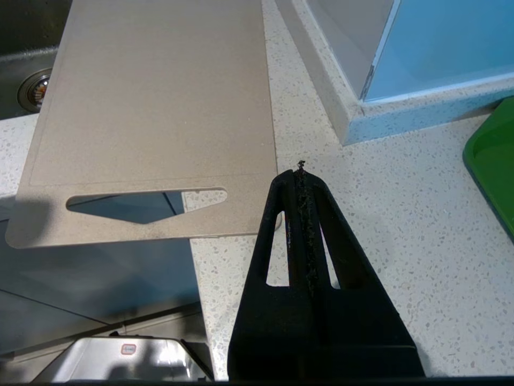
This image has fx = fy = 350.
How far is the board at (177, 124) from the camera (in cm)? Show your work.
Physical size ≈ 25.2 cm
Endpoints: (36, 124), (273, 124)
Apparent size = 273 - 36 = 237 px
Depth = focal length × physical size / apparent size = 350 × 25.2 / 237 = 37.2 cm
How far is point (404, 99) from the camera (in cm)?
33.5
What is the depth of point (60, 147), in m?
0.35
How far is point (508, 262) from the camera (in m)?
0.31
